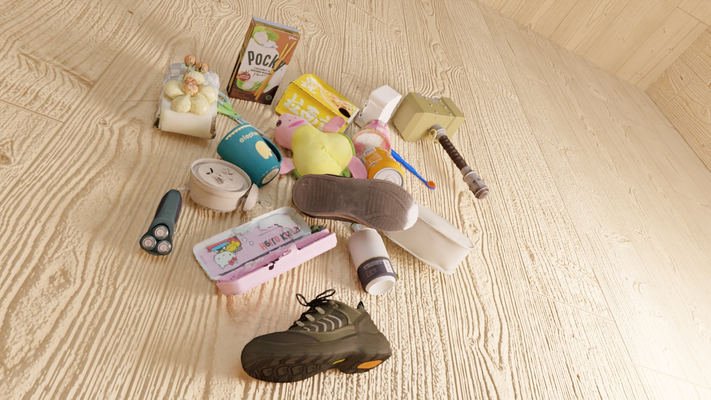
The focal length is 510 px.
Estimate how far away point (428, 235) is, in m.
1.022
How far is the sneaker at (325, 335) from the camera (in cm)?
75.9
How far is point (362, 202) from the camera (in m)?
0.900
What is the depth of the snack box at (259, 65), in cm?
111.3
